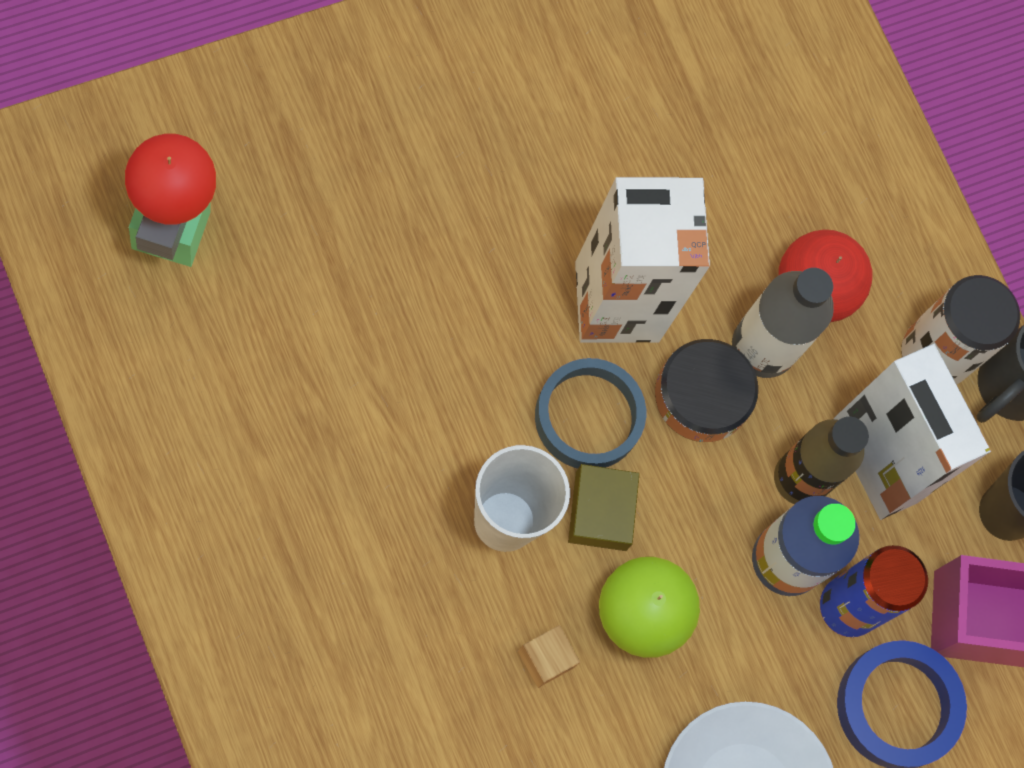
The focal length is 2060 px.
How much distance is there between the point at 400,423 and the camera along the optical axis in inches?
68.54

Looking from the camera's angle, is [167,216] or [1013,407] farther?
[1013,407]

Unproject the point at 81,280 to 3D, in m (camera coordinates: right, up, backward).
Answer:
(-0.364, 0.088, -1.739)

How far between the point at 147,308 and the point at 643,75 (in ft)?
1.623

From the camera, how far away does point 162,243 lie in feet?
5.480

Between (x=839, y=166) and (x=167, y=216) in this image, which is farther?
(x=839, y=166)

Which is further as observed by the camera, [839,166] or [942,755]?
[839,166]

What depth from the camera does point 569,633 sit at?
1709 mm

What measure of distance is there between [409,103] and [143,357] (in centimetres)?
33.0

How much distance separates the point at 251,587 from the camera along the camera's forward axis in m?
1.685

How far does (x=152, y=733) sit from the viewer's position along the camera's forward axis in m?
2.341

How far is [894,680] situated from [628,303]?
39.3 cm

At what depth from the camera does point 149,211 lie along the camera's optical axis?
5.356 feet

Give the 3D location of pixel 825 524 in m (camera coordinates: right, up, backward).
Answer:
(0.246, -0.110, -1.612)

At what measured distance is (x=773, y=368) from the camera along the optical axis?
5.802ft

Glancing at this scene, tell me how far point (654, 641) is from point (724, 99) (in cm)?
51.8

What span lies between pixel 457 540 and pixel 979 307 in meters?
0.476

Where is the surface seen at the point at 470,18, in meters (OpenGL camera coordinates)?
(-0.037, 0.330, -1.856)

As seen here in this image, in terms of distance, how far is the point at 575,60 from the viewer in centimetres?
185.8

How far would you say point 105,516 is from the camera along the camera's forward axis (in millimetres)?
1686

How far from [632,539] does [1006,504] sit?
0.312m
